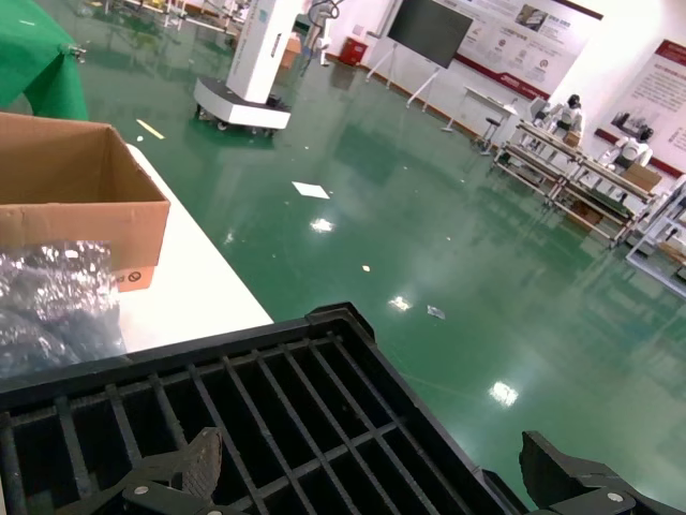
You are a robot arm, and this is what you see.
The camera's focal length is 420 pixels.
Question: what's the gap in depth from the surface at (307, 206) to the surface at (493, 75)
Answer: About 3.84m.

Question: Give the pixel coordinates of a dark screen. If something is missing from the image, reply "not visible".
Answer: (430, 31)

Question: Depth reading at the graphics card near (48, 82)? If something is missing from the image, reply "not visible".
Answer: not visible

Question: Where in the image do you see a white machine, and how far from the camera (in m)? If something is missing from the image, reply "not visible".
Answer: (257, 64), 3.05m

